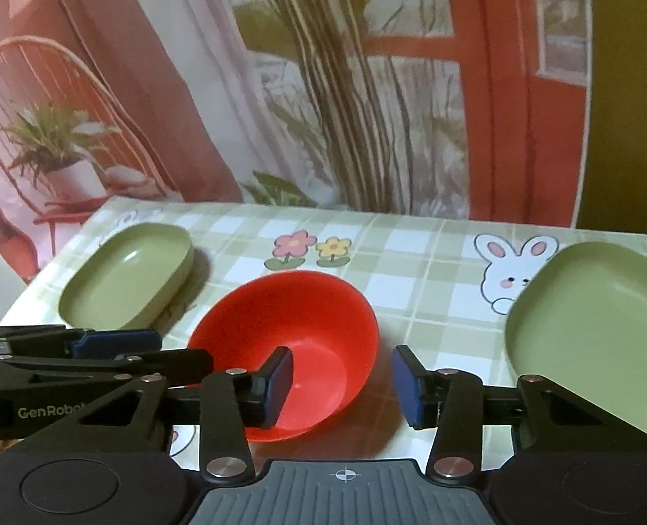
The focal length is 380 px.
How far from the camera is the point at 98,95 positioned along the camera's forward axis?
0.405m

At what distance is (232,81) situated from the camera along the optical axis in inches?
13.96

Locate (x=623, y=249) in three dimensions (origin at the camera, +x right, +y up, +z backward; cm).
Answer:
(21.4, 0.9, -21.6)

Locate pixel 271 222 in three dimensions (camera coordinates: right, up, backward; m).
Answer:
(-0.054, 0.041, -0.399)

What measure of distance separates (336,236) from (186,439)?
0.712ft

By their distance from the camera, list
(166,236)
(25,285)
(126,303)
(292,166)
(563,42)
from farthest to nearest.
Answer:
(25,285)
(292,166)
(166,236)
(126,303)
(563,42)

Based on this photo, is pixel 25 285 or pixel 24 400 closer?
pixel 24 400

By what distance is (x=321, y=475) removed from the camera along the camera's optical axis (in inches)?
2.18

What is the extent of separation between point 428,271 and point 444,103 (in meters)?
0.141

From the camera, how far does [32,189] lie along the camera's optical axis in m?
0.600

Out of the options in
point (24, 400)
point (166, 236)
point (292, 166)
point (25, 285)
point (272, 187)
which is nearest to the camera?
point (24, 400)

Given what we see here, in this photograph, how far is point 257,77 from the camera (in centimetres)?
34.2

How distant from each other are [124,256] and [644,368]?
0.487 meters

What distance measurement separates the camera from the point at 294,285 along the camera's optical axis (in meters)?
0.250

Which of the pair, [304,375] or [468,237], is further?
[468,237]

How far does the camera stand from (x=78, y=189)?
0.584 meters

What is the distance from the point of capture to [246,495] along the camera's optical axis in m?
0.051

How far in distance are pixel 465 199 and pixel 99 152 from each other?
1.672ft

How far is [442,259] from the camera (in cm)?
30.1

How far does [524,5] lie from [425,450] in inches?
12.05

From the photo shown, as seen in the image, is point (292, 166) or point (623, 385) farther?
point (292, 166)

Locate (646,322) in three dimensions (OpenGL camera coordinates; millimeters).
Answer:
(220, -41, -194)

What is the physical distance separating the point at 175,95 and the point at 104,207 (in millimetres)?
265
